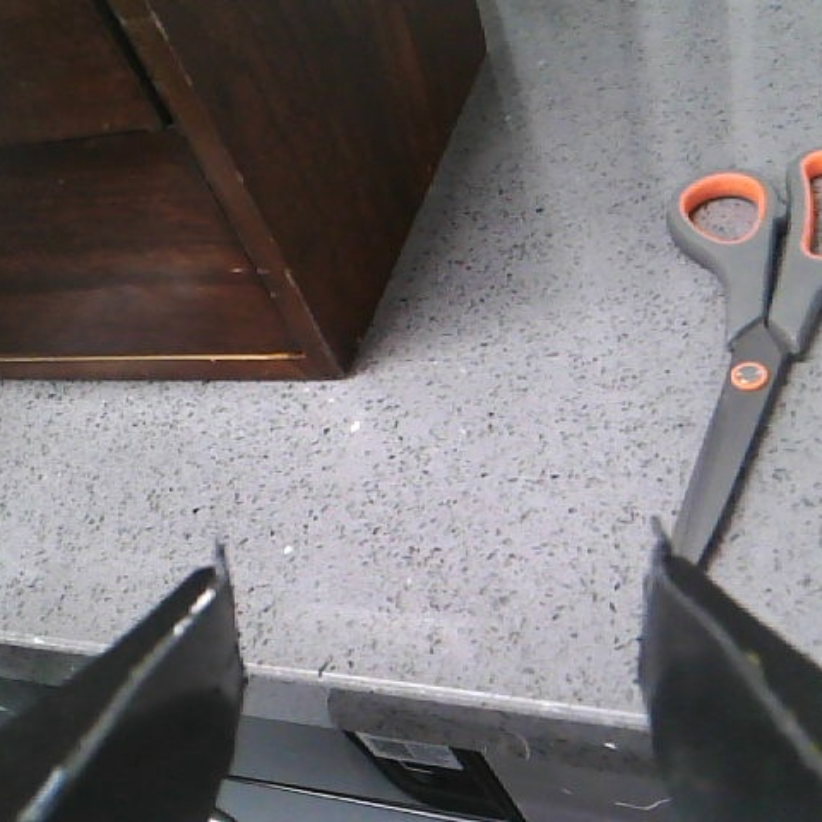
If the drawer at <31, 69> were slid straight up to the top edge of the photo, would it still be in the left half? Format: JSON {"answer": "yes"}
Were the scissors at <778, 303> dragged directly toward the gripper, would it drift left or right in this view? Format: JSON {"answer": "left"}
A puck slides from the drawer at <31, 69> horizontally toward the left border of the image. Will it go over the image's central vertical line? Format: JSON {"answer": "no"}
